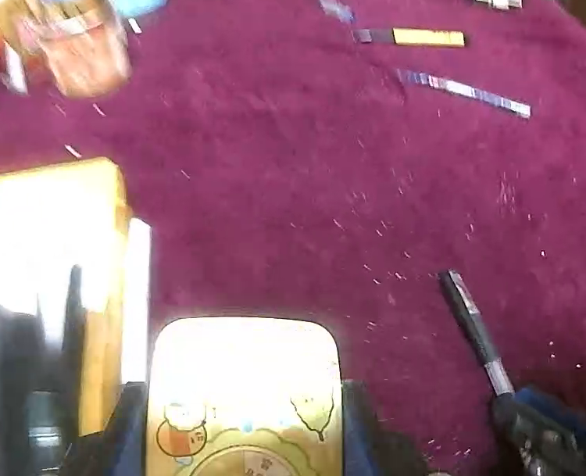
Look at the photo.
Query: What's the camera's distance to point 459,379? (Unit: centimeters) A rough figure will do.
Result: Approx. 24 centimeters
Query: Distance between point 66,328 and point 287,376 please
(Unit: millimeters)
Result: Approx. 187 millimeters
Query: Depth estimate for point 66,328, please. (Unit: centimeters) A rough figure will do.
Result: Approx. 24 centimeters
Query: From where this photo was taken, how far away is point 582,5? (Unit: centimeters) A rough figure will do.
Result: Approx. 253 centimeters
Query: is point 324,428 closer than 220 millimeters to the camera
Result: Yes
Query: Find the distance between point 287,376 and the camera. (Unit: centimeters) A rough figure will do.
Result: Approx. 10 centimeters
